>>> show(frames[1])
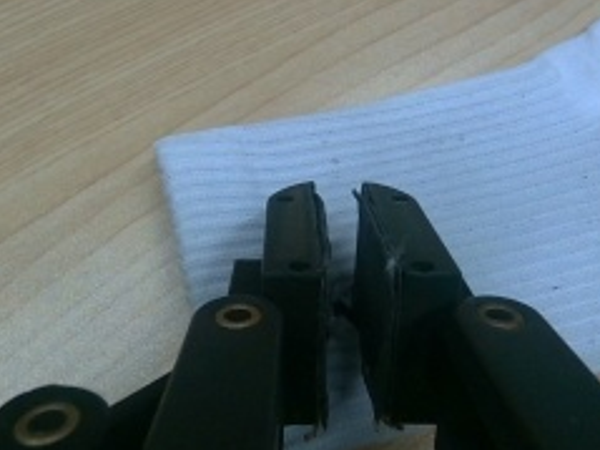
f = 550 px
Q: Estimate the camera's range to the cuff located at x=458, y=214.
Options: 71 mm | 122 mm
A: 122 mm
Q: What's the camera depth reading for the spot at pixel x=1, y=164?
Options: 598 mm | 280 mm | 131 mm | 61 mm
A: 131 mm
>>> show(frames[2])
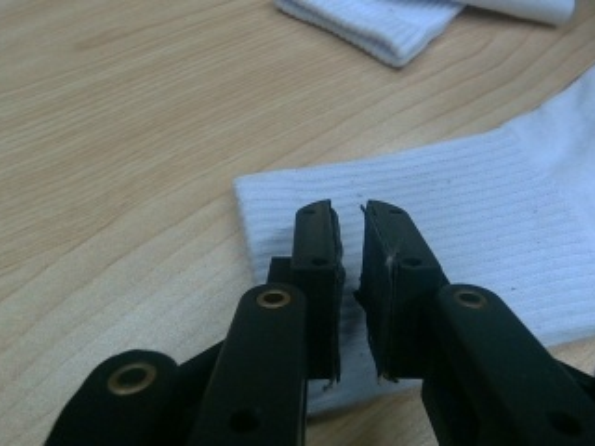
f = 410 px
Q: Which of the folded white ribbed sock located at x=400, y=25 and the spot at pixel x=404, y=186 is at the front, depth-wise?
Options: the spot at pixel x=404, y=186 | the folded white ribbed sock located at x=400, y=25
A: the spot at pixel x=404, y=186
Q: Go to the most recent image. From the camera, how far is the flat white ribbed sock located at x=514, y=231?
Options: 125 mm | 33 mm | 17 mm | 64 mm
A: 125 mm
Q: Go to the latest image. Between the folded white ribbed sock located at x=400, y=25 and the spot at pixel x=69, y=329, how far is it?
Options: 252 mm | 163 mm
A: 163 mm
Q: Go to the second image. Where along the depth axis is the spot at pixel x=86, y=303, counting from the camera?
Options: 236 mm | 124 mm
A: 124 mm
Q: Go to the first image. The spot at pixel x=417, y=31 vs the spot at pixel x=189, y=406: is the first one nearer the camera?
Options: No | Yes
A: No
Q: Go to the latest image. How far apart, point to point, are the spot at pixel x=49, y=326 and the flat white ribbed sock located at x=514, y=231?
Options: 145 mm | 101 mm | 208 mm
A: 145 mm
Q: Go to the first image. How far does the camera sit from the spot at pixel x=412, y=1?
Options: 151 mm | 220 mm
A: 151 mm
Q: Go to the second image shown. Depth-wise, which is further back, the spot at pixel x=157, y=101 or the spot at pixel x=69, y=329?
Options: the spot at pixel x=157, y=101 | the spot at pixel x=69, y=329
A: the spot at pixel x=157, y=101
